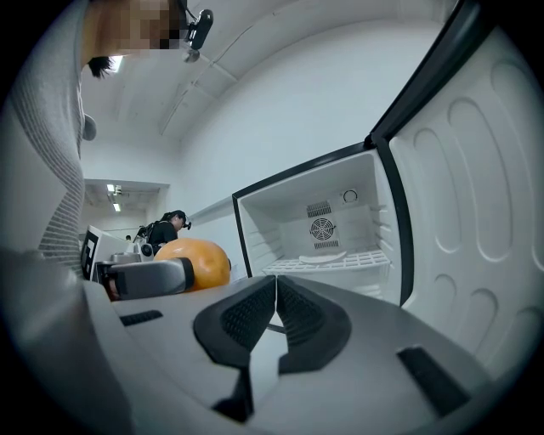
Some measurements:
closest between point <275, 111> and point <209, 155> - Point <275, 111>
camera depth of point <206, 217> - 71.6 in
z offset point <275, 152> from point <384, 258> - 32.9 in
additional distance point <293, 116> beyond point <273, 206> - 18.7 in
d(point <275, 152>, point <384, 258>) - 43.0 in
